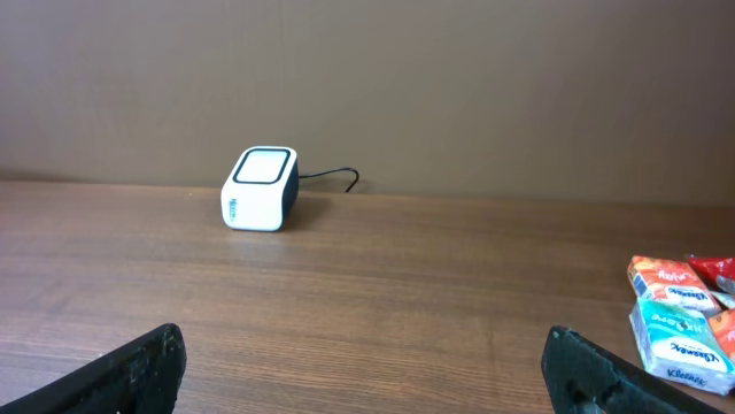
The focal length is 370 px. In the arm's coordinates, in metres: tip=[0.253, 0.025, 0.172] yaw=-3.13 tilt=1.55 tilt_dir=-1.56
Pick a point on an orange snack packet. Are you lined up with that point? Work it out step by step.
Orange snack packet: at (664, 281)
Going straight down, the gripper lands: below the picture
Error right in the picture ≈ 0.293 m
Error up in the picture ≈ 0.229 m
Picture right, in the arm's axes = (cos(yaw), sin(yaw)) = (cos(-3.13), sin(-3.13)) = (-1.000, -0.012)
Picture up, in the arm's axes = (-sin(yaw), cos(yaw)) = (0.012, -1.000)
Move = error right × picture right + error up × picture up = 0.293 × (-1.000, -0.012) + 0.229 × (0.012, -1.000) = (-0.290, -0.233) m
Target = tip + move = (0.253, 0.025) + (-0.290, -0.233) = (-0.037, -0.208) m
Distance to move = √((-0.290)² + (-0.233)²) = 0.372 m
Lined up (within 0.02 m)? 0.372 ≥ 0.02, so no
